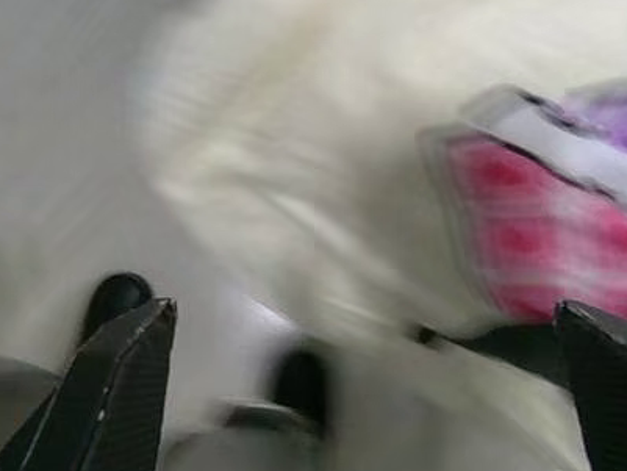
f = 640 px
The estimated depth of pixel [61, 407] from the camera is 7.8 cm.
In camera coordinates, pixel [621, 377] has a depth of 9.0 cm.
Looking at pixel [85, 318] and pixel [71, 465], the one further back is pixel [85, 318].
